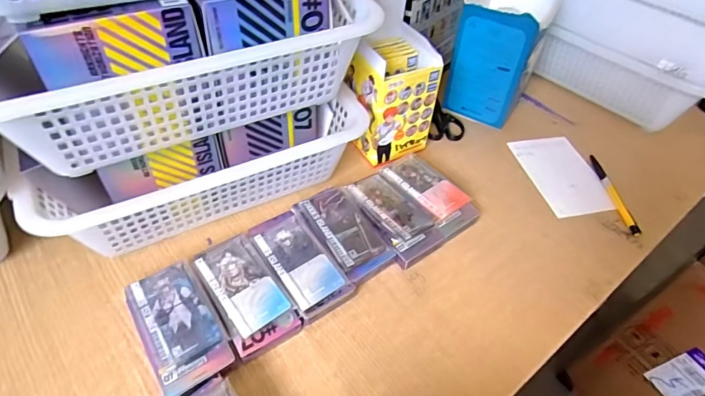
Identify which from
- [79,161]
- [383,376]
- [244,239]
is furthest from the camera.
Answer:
[244,239]

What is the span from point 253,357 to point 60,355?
0.575 ft

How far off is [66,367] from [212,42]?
315 mm

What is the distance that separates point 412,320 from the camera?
43.9 centimetres

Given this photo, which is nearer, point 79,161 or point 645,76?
point 79,161

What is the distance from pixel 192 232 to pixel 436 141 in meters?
0.358

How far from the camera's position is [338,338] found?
0.423 m

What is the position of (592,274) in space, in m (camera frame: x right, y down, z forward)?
(0.273, 0.086, 0.484)

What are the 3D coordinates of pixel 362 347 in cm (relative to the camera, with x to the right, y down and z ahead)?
(1.0, 14.5, 41.8)

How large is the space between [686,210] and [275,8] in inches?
23.00

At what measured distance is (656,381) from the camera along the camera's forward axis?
88.0 cm

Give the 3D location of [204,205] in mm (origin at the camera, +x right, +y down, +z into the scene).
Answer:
(-159, 8, 466)

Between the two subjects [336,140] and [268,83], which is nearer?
[268,83]

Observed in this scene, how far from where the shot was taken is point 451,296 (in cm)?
46.1

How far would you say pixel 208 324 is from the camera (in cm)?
39.0

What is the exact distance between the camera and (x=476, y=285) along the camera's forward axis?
47.3 centimetres

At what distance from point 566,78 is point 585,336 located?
767mm

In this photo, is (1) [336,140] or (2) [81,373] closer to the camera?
(2) [81,373]

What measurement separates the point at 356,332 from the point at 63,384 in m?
0.260

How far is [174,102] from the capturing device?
1.174 feet

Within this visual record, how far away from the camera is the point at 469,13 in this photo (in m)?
0.574

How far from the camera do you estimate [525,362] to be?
0.419m

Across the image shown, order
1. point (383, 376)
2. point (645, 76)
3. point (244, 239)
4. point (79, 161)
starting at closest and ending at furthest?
point (79, 161)
point (383, 376)
point (244, 239)
point (645, 76)
